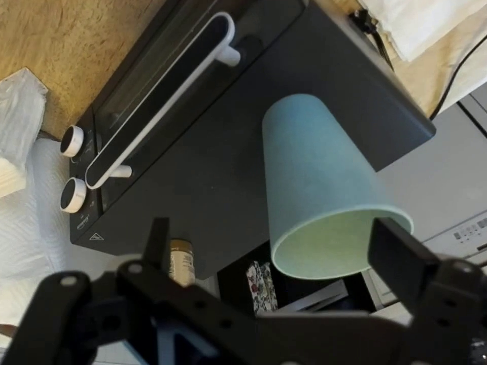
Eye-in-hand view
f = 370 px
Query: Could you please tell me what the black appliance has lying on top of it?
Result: A light blue cup
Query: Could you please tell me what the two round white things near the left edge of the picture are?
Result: Control knobs
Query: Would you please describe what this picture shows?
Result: A robot gripper is seen above a light blue cup lying on its side on a black toaster oven, with wooden surfaces and white material around it.
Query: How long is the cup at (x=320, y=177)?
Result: Estimated 5.1 inches.
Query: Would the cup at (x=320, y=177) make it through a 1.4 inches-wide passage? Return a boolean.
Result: false
